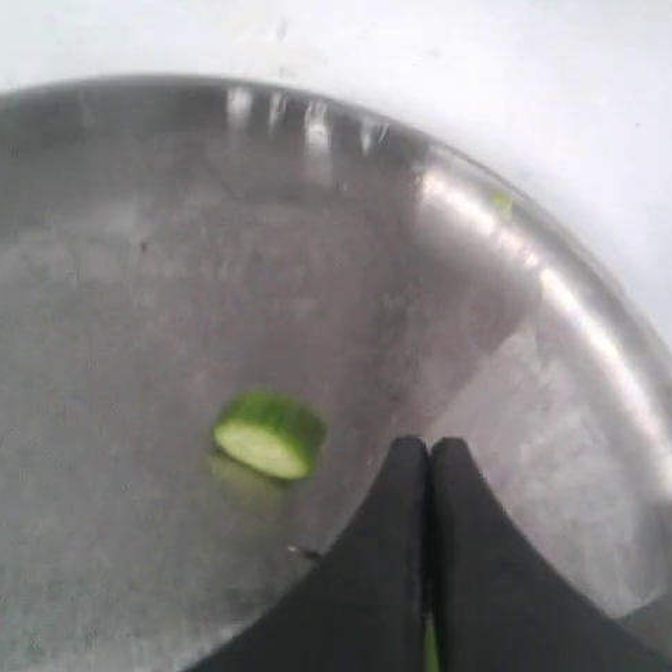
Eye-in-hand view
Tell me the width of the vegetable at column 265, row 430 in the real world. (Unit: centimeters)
Just about 2.4 cm.
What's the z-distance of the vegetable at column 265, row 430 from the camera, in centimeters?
Looks like 15.7 cm.
